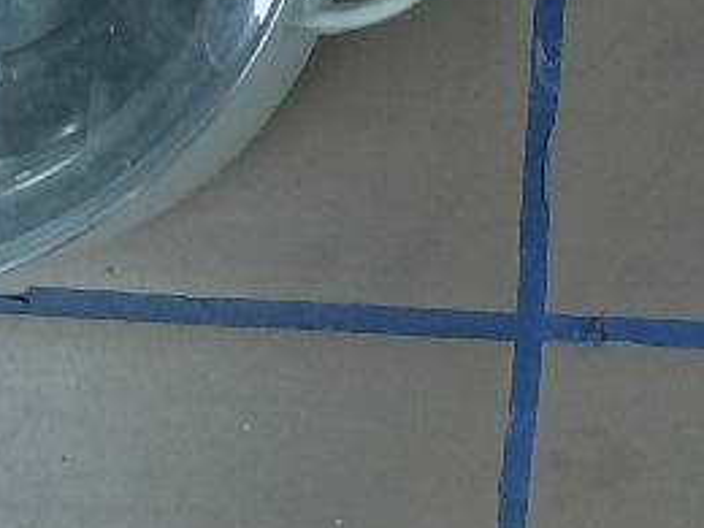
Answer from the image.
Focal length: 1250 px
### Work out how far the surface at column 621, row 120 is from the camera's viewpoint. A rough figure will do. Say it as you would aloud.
Forty-two centimetres.

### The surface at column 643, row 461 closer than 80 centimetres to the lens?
Yep.

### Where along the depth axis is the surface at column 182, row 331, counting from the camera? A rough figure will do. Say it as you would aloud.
Forty-four centimetres.

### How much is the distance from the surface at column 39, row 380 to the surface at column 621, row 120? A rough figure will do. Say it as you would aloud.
Twenty-two centimetres.

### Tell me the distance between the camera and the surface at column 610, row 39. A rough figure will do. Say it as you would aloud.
Forty-two centimetres.

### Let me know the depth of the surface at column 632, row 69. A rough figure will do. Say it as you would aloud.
Forty-two centimetres.

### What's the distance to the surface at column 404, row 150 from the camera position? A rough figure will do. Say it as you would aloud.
Forty-three centimetres.

